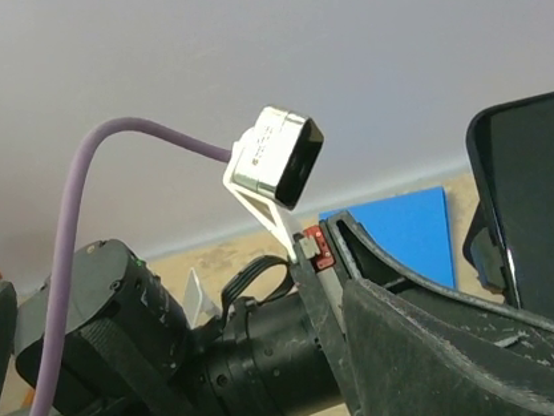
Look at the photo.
i need the depth for the surface at x=60, y=312
A: 13.3 centimetres B: 21.8 centimetres
Answer:
B
How much more remote from the camera is the surface at x=335, y=294 than the surface at x=65, y=293?
A: 6.1 centimetres B: 2.0 centimetres C: 10.8 centimetres D: 3.5 centimetres
Answer:
D
What is the distance between the camera and the surface at x=35, y=335?
A: 38.9 centimetres B: 22.5 centimetres
Answer:
B
